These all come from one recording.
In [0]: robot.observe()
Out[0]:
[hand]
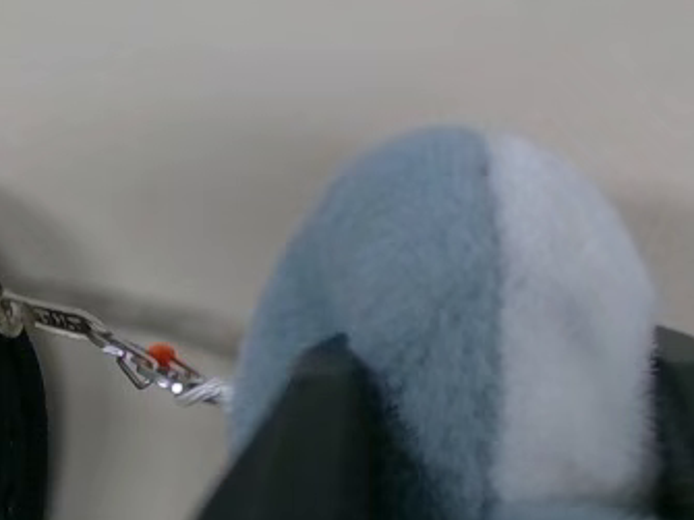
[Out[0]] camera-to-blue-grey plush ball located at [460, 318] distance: 3.0 in
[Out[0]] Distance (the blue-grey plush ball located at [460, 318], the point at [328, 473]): 0.8 in
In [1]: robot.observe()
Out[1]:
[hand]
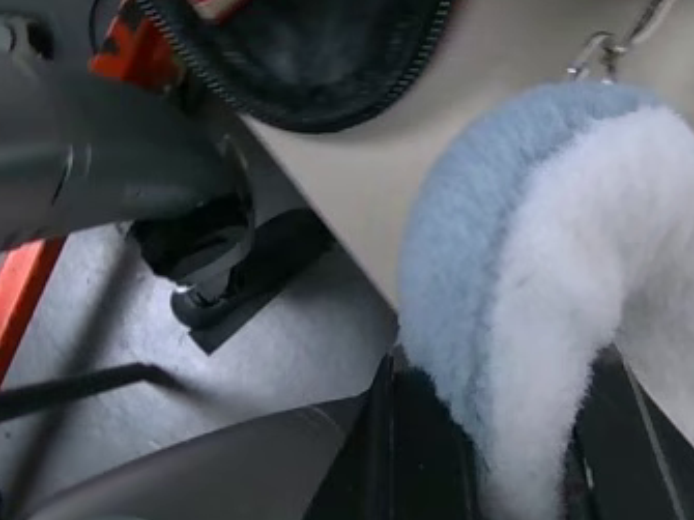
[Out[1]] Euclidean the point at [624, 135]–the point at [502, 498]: 1.5 in
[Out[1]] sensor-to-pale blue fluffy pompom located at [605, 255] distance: 3.0 in
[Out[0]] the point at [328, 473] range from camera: 2.6 in
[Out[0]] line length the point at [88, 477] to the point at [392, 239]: 3.5 in
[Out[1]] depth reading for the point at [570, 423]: 2.7 in
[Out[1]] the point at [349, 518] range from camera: 2.5 in
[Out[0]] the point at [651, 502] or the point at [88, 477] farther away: The point at [88, 477]
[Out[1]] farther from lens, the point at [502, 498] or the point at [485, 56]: The point at [485, 56]
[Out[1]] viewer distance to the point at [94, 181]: 19.6 in
